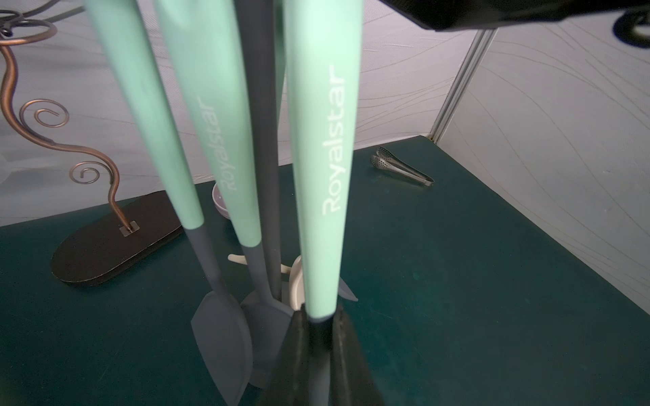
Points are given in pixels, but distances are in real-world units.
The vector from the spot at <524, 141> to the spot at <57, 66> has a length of 92.9 centimeters.
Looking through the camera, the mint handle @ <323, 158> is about 5.2 centimeters away.
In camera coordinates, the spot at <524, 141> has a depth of 58.8 centimeters.
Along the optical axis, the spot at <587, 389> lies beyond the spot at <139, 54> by 27.9 centimeters.
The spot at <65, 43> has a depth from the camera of 30.0 centimeters.
